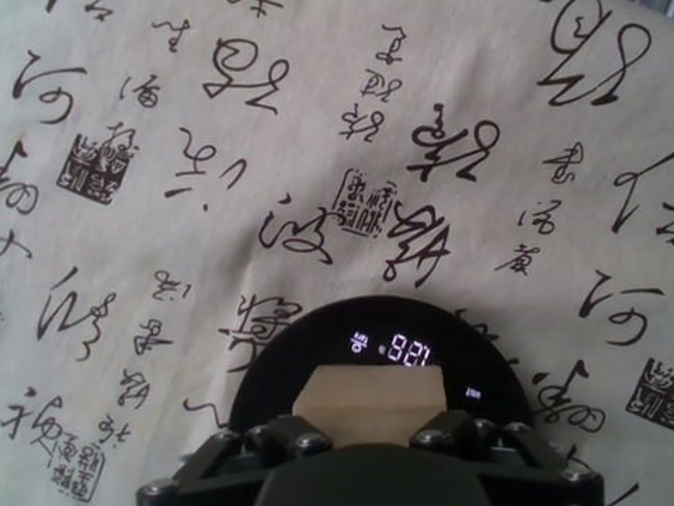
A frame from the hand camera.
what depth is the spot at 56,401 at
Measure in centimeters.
34.4cm.
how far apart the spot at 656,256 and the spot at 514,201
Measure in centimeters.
7.3cm.
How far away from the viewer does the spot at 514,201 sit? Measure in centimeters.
30.3cm.
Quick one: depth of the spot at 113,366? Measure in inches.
13.3in.
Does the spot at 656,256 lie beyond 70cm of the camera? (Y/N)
N.
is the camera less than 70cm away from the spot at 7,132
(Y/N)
Y.
